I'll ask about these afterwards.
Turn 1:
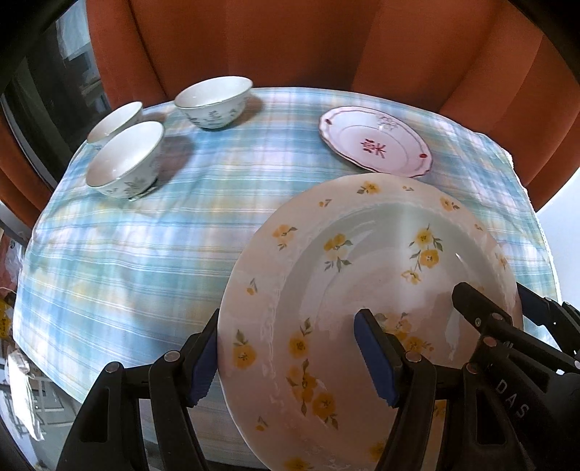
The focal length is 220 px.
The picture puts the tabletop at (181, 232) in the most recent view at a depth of 235 millimetres.
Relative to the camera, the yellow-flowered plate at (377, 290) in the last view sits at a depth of 130 millimetres.
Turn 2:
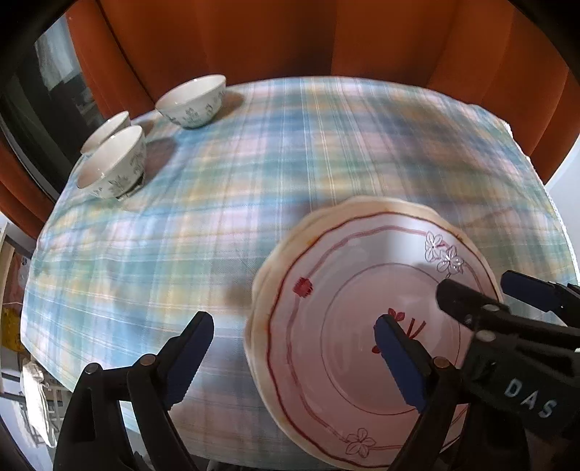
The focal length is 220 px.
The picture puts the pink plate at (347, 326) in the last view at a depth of 150 millimetres.
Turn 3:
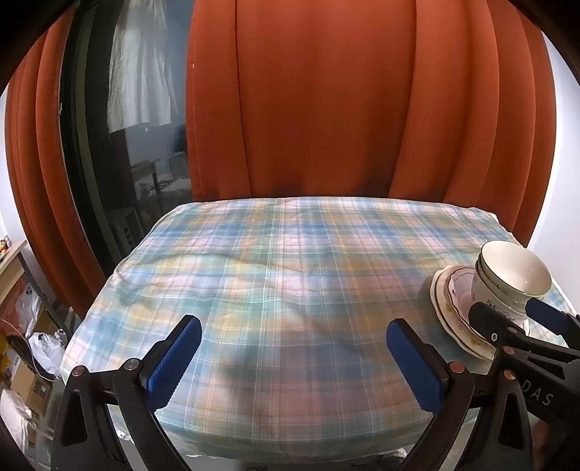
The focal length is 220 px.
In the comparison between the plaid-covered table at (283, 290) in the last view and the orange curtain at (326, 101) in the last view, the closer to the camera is the plaid-covered table.
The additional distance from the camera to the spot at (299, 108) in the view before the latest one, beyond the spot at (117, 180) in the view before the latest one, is 112 millimetres.
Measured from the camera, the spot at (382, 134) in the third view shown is 537 millimetres away.
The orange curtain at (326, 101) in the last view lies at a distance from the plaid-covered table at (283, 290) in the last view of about 483 millimetres.
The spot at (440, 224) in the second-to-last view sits 158 millimetres from the camera.
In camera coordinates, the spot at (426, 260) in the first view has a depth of 134 millimetres.
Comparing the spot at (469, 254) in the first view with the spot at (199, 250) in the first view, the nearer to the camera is the spot at (469, 254) in the first view.
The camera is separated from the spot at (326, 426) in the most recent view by 176 millimetres.
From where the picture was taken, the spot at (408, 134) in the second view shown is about 284 millimetres away.
